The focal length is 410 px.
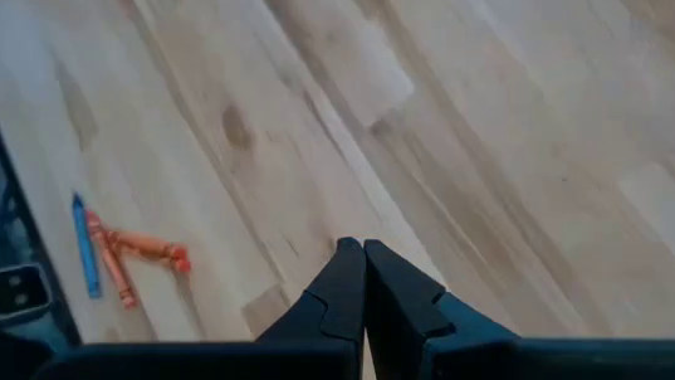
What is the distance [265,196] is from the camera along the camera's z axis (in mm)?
260

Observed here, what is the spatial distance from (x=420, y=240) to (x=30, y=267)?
35.4cm

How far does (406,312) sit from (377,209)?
15.9 centimetres

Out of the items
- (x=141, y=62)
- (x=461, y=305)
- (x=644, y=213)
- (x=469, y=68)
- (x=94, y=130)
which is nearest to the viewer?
(x=461, y=305)

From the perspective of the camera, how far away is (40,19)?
0.367 m

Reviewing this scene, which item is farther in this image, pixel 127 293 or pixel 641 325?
pixel 127 293

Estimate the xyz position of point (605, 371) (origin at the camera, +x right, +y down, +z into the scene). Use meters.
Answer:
(0.023, 0.016, 0.035)

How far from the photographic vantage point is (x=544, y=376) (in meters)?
0.035

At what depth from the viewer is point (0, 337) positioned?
33.9 centimetres

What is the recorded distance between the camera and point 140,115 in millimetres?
311

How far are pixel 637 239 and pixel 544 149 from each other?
0.173ft

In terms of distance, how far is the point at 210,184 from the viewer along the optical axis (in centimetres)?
28.1

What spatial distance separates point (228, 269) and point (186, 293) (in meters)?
0.046

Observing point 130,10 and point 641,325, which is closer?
point 641,325

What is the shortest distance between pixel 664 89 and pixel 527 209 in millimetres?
71

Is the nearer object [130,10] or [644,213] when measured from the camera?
[644,213]

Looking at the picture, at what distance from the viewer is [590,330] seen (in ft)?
0.600

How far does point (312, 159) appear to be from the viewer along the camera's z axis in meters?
0.243

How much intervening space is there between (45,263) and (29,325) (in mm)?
56

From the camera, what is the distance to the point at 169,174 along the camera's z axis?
0.299m

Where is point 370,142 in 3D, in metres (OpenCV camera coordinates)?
(0.018, -0.026, 0.226)

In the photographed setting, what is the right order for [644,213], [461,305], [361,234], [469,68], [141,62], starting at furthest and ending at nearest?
[141,62]
[361,234]
[469,68]
[644,213]
[461,305]

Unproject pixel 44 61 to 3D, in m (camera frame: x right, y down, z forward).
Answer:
(-0.272, -0.119, 0.367)
